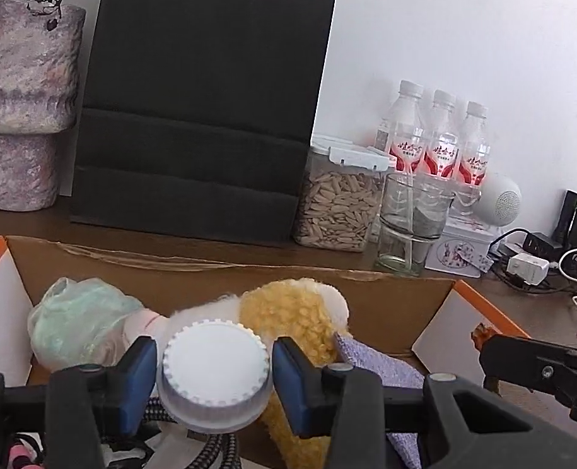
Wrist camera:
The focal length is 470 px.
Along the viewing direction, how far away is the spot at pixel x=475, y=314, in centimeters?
approx. 32.1 centimeters
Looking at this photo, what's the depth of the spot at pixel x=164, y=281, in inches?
approx. 11.3 inches
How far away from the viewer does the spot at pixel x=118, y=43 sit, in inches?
approx. 17.3 inches
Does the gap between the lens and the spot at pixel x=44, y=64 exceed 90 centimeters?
no
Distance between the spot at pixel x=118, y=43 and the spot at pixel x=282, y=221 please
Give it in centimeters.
approx. 26.9 centimeters
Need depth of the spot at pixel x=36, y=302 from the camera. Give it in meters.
approx. 0.267 meters
